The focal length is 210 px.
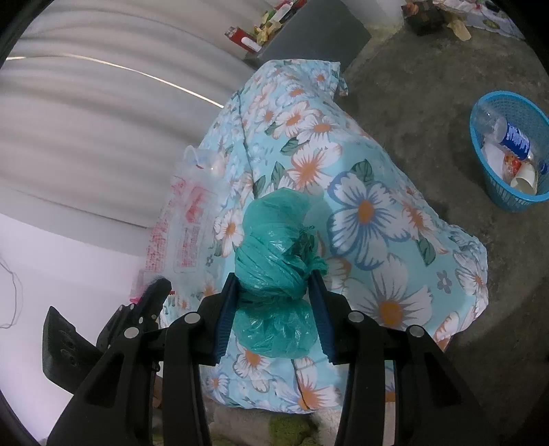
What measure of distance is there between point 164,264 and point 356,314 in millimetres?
178

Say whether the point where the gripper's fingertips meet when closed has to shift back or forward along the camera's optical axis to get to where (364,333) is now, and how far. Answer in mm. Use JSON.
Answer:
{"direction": "back", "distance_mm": 66}

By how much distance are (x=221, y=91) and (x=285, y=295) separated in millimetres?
1189

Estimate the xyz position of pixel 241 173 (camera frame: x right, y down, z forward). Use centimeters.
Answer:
(-4.3, -7.5, 28.8)

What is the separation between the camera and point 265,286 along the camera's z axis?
10.1 centimetres

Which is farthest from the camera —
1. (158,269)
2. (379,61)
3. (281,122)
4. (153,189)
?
(153,189)

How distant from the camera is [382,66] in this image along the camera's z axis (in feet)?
2.17

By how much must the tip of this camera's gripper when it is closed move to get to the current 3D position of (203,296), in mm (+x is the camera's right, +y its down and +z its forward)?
(-102, 67, 165)

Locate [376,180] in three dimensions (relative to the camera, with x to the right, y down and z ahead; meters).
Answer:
(0.083, -0.036, 0.148)

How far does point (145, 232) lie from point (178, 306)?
4.242 feet

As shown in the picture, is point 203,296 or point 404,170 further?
point 404,170

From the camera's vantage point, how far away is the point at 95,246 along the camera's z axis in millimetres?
1040

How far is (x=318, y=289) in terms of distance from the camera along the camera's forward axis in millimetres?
95

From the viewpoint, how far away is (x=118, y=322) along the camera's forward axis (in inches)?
6.70

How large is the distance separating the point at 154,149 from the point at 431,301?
1.37 m

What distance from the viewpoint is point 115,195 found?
1147mm

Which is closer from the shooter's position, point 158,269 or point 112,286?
point 158,269

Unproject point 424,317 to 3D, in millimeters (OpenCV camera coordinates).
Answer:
(95, 56, 97)

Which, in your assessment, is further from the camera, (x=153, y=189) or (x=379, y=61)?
(x=153, y=189)

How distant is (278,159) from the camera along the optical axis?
23.9cm

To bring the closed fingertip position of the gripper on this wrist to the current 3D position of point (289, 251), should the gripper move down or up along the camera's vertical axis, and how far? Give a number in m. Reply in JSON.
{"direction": "up", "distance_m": 0.025}

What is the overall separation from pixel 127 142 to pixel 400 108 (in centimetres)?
138.9

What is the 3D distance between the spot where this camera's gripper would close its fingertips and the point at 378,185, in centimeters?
10.7

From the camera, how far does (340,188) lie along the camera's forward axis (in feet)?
0.53

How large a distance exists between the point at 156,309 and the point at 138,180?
1.31 m

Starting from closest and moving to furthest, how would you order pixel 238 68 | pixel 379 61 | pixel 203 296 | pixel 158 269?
pixel 158 269
pixel 203 296
pixel 379 61
pixel 238 68

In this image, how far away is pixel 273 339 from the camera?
110 millimetres
